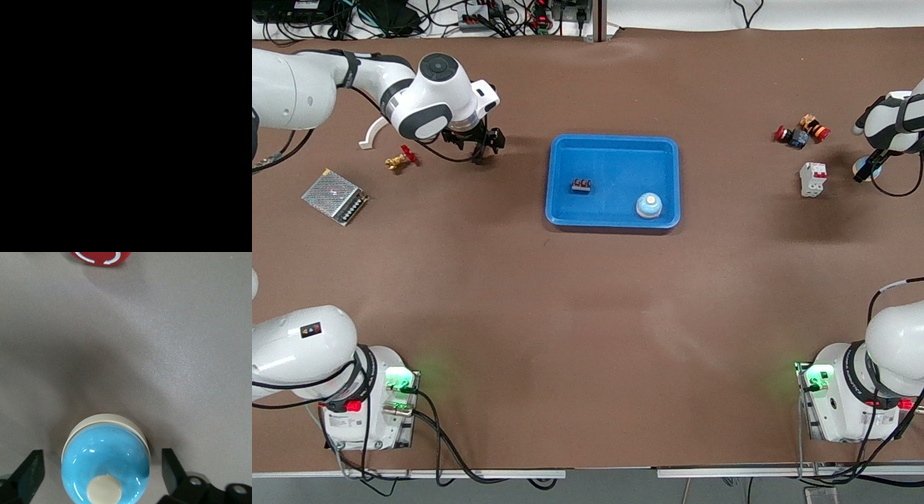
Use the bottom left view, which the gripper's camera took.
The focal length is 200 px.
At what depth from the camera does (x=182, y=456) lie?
15.4cm

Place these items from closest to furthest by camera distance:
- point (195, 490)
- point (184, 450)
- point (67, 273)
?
point (195, 490) < point (67, 273) < point (184, 450)

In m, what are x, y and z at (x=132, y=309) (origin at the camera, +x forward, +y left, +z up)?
(0.136, -0.004, 0.046)

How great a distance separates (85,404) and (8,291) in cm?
9.1

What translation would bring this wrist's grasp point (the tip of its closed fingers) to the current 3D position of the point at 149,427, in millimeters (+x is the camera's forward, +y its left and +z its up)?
(-13, -36, 24)

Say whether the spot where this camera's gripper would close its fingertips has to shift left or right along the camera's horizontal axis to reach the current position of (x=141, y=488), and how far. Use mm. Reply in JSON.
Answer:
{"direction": "right", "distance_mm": 28}

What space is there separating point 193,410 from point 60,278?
0.129 m

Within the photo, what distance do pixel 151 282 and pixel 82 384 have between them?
83mm

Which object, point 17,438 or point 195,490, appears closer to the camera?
point 195,490

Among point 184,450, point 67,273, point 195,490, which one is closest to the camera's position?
point 195,490

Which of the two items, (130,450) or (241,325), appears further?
(241,325)

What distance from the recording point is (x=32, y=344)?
136 millimetres

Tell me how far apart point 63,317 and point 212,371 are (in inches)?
4.31

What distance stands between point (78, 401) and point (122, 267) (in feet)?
0.311

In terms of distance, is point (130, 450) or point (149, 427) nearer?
point (130, 450)

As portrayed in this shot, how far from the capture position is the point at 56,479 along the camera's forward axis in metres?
0.151

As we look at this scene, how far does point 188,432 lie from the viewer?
0.152 metres

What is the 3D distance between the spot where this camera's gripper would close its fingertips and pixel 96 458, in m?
0.051

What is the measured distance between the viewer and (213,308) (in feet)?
0.457

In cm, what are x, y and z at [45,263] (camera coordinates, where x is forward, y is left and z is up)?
(12.9, 5.2, 7.5)

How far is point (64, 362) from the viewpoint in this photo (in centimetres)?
13.9

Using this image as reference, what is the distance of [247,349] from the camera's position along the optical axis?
14.5 cm

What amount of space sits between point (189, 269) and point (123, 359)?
7.3 cm

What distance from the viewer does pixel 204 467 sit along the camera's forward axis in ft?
0.513

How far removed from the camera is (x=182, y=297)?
0.449 ft

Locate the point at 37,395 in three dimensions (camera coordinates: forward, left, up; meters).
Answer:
(0.141, 0.063, -0.013)
